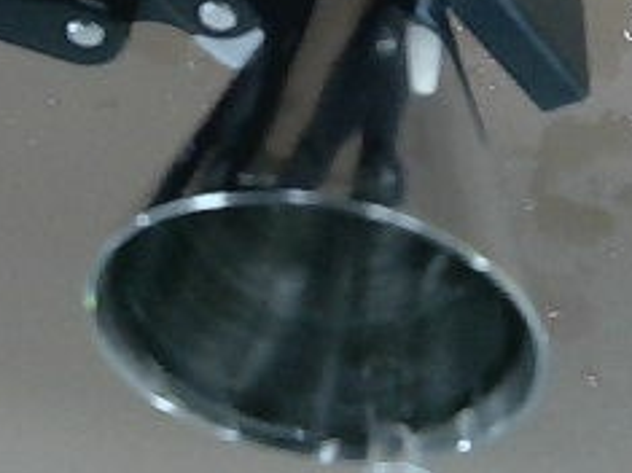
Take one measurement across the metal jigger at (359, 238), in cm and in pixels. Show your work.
Real size ~ 4.2 cm
Edges: (205, 122), (540, 375)
Apparent size = sqrt((540 - 205)**2 + (375 - 122)**2) = 420 px
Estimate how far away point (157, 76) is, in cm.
39.1
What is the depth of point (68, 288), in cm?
45.0
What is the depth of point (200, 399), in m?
0.140
